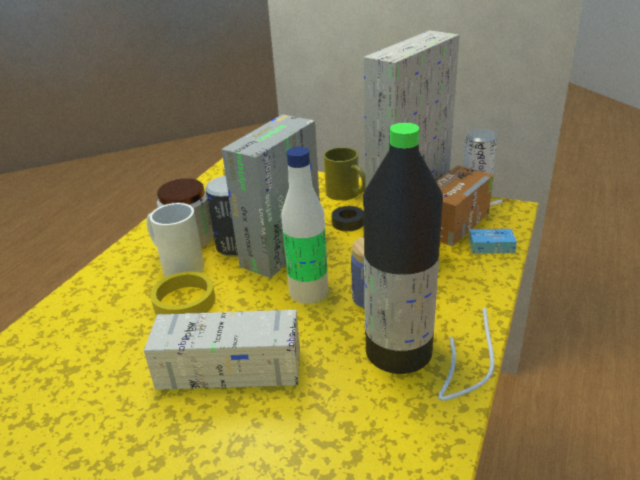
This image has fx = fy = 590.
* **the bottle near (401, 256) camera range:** 0.644 m.
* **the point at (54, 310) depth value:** 0.888 m.
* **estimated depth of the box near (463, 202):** 0.951 m.
